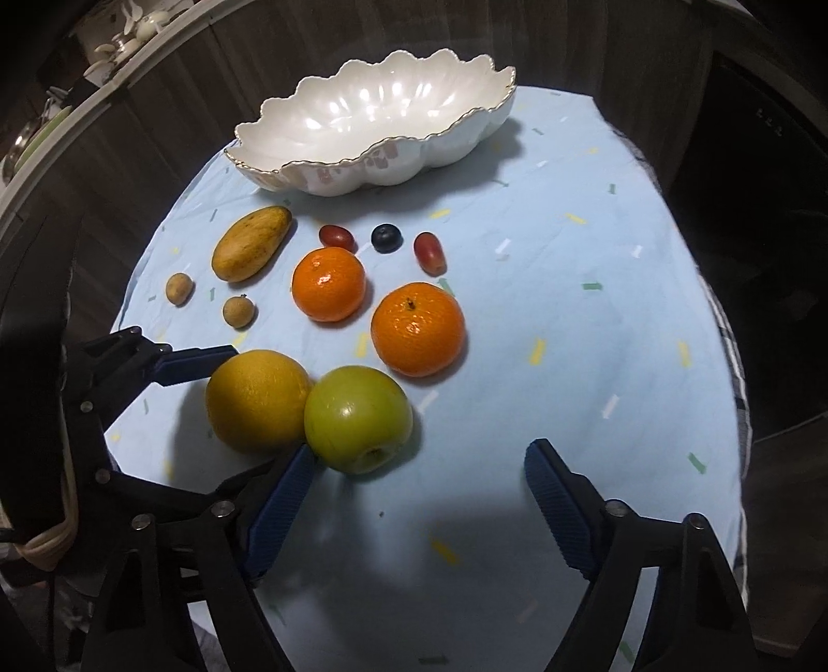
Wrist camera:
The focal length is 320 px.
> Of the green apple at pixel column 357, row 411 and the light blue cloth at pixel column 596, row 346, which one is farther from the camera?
The more distant is the light blue cloth.
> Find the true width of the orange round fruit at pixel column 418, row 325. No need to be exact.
5 centimeters
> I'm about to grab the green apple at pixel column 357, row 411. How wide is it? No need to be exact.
Looks like 5 centimeters.
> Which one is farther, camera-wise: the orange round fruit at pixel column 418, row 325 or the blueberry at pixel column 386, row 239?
Probably the blueberry.
